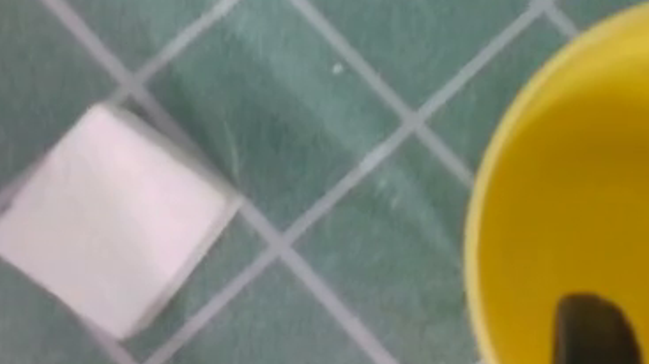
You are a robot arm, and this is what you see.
From where this photo was taken, how far away is the white foam cube? (in metres) A rough figure will do. Number only.
Answer:
0.23
How wide do my fingers need to spread to hold the white foam cube? (in metres) A rough figure will do. Number only.
Answer:
0.04
